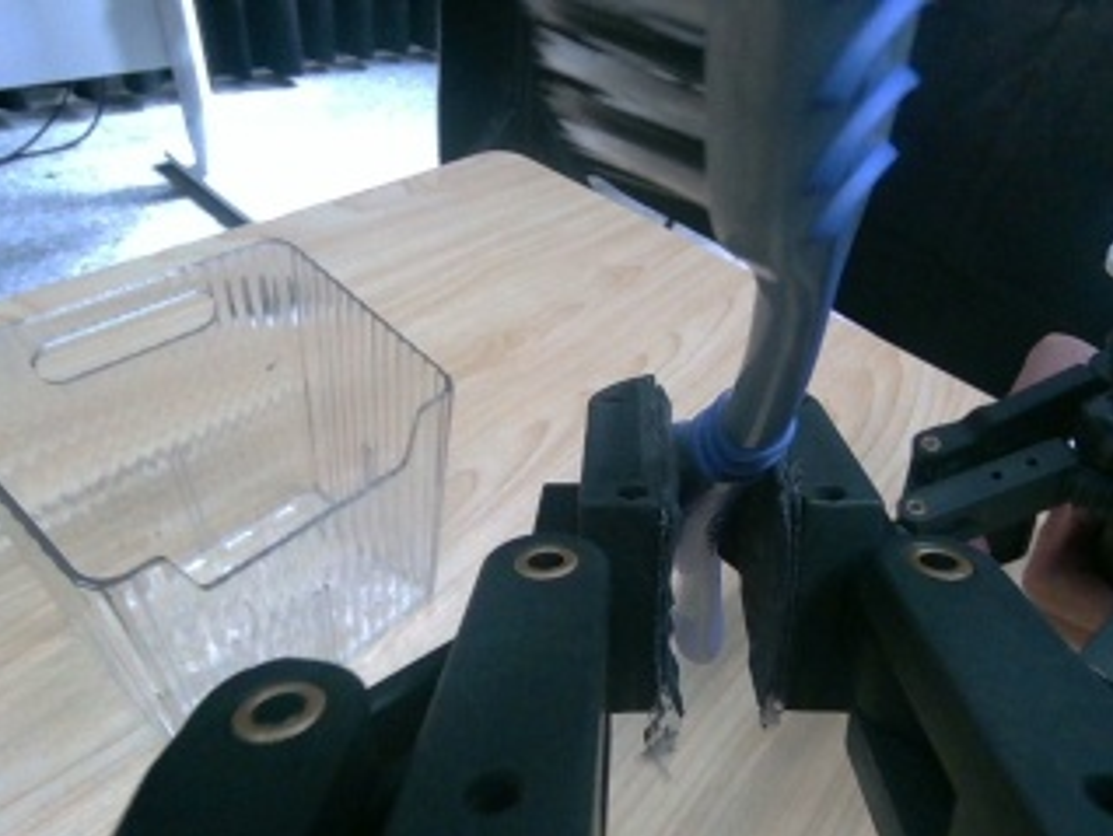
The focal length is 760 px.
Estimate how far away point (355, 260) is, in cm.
46.5
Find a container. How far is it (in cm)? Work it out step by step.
Location: (197, 424)
Opposite edges: (112, 291), (363, 649)
Span in the image = √((363 - 112)² + (649 - 291)²) = 437 px
Actual span ≈ 14.2 cm
Depth = focal length · actual span / span in the image = 760 · 14.2 / 437 = 24.7 cm
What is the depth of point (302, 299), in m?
0.266
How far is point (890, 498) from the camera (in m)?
0.387
